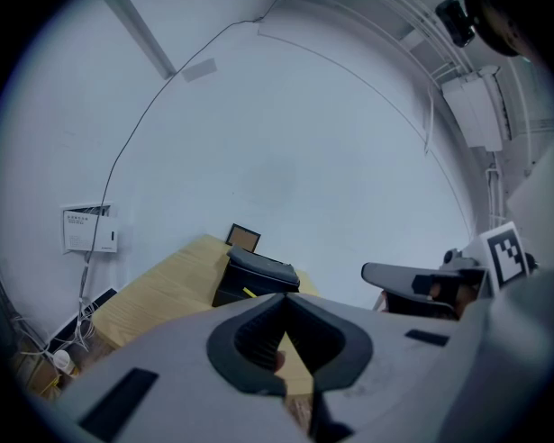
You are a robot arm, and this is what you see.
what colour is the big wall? white, with a slight bluish tint
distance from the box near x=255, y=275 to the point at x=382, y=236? Roughly 88.9 cm.
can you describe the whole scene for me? it's a wide fisheye view of a room with a big plain wall, and a gripper with dark jaw tips sticks in from the bottom. a light wooden table stands against the wall with a dark, bulky object on it and a small brown square with a dark border behind that. there's a wall panel with cables hanging down on the left, and another device with a black and white square marker on the right.
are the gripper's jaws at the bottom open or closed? open, with a gap between them
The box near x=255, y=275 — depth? Roughly 38.6 cm.
